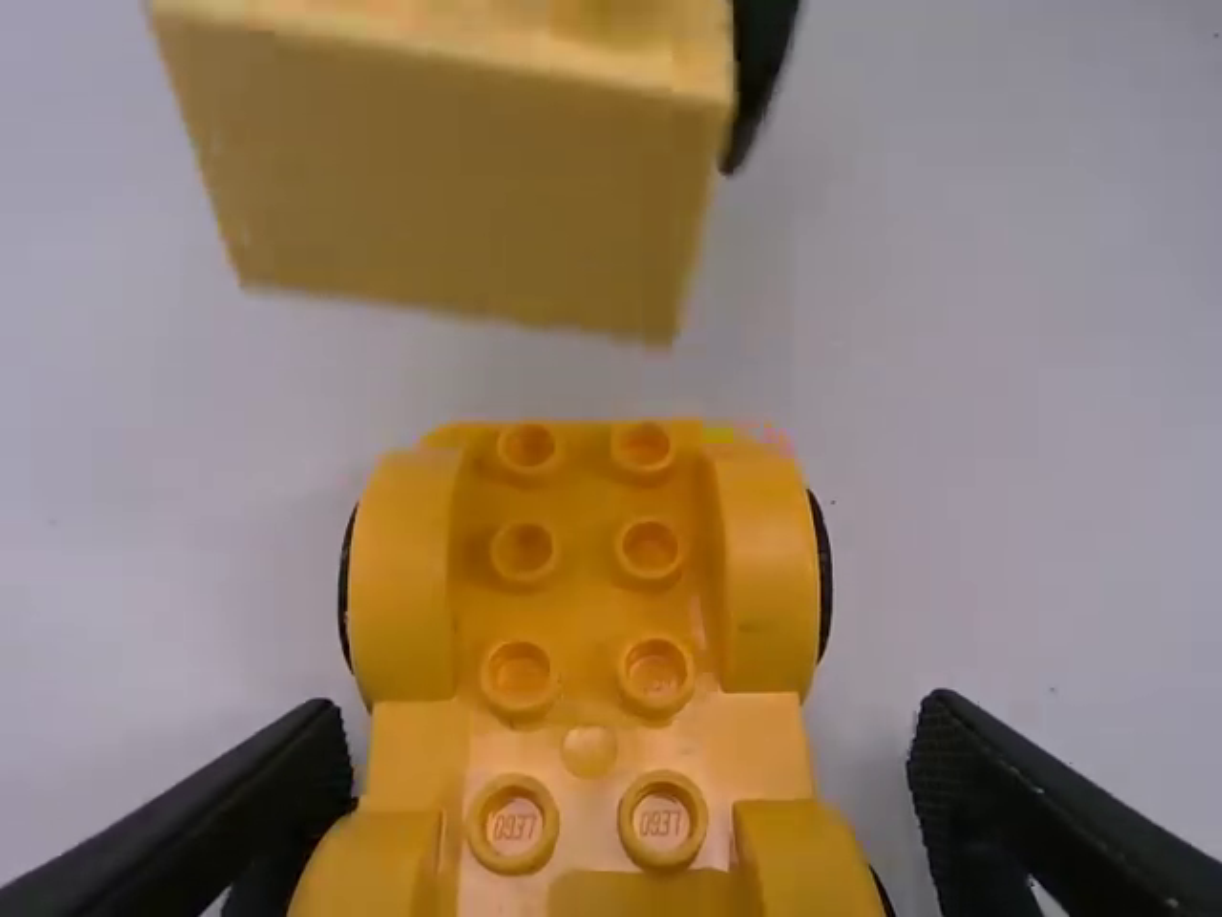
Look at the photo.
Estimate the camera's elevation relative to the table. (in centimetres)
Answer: 10.9
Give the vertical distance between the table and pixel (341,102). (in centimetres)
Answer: 8.7
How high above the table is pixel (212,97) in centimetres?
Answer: 8.7
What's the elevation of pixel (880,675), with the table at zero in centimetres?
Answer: 0.0
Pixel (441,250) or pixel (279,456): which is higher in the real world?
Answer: pixel (441,250)
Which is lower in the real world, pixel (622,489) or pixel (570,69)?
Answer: pixel (622,489)
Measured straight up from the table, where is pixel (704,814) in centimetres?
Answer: 2.5
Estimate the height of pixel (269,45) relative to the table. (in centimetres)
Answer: 8.9
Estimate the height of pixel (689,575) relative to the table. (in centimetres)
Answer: 2.2
